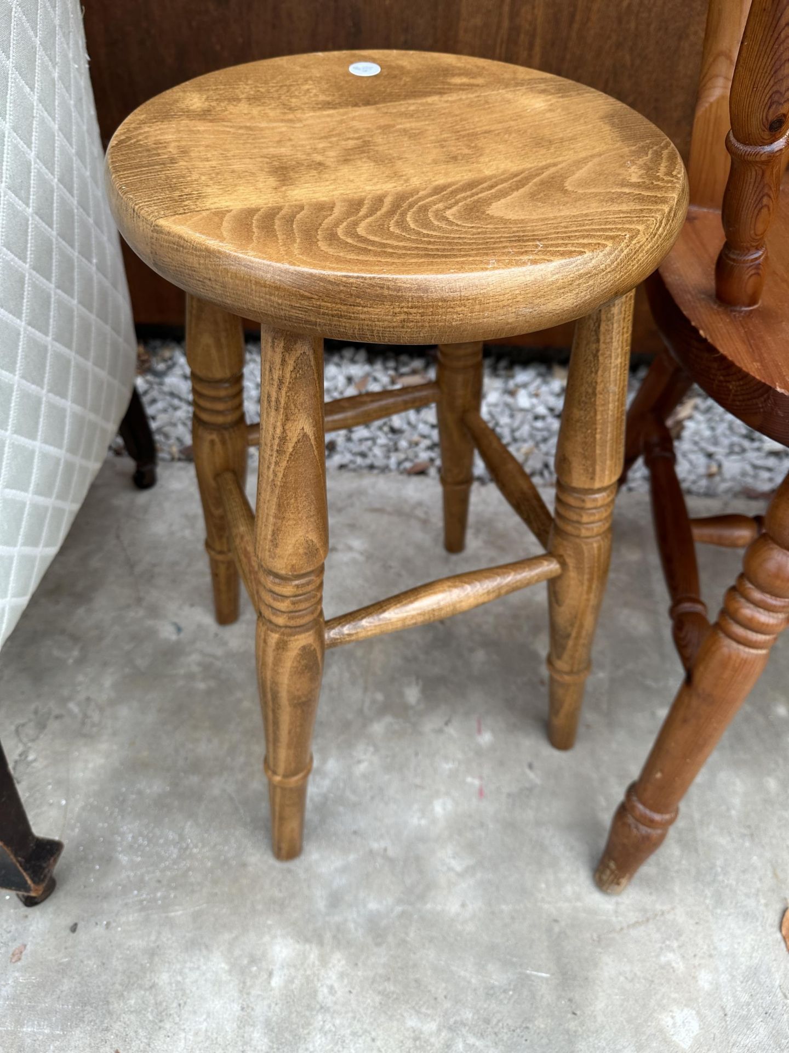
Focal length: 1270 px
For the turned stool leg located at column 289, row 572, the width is 1.7 in.
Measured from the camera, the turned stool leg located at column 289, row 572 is 34.4 in away.
